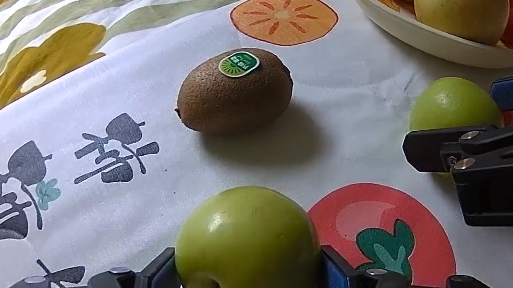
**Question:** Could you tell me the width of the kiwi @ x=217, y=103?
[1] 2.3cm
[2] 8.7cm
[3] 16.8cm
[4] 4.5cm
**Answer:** [4] 4.5cm

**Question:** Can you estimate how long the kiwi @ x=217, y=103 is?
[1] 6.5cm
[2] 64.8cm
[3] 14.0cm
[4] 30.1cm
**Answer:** [1] 6.5cm

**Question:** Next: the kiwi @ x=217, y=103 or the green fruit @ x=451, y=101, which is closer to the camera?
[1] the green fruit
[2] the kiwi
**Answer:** [1] the green fruit

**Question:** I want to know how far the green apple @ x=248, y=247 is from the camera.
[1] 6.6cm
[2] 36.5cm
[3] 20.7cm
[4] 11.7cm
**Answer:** [4] 11.7cm

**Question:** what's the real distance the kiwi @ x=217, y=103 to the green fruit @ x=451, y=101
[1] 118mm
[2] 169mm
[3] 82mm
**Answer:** [1] 118mm

